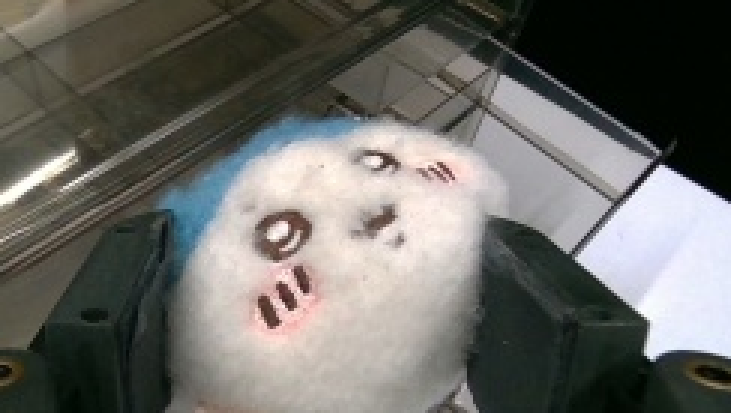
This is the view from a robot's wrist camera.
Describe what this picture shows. A dark gripper holds a white and blue plush toy with a cartoon face in front of clear, see-through panels.
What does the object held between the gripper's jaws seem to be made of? Soft, fuzzy plush fabric
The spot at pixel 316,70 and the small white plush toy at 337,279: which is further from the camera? the spot at pixel 316,70
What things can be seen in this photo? Plush toy, gripper jaws, clear panels
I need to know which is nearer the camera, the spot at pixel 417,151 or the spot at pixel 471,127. the spot at pixel 417,151
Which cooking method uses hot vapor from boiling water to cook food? Steaming
